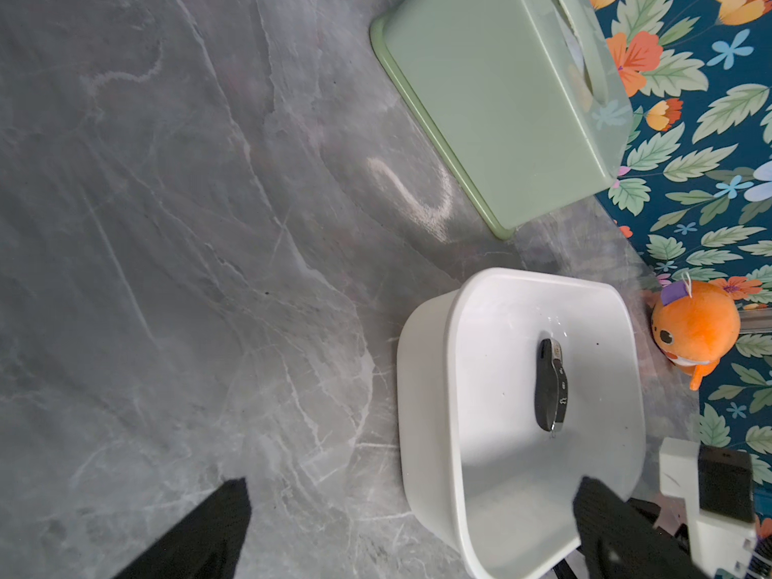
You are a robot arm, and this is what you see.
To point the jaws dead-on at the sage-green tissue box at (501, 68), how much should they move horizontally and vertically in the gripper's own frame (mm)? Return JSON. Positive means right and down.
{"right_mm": 53, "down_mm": -115}
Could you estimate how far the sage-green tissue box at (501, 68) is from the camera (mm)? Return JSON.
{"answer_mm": 219}
